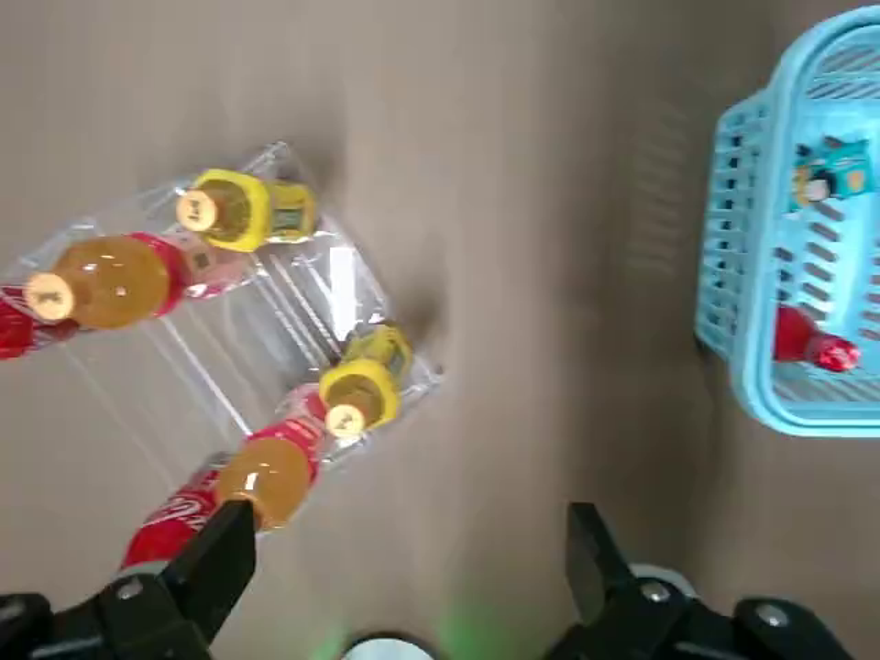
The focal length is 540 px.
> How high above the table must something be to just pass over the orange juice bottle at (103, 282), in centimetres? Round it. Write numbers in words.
Twenty-nine centimetres.
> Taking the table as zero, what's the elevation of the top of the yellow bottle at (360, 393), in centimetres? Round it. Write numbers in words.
Twenty-two centimetres.
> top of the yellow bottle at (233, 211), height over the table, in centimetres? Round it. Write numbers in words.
Twenty-two centimetres.
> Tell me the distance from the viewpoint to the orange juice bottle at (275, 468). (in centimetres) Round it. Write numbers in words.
Forty centimetres.
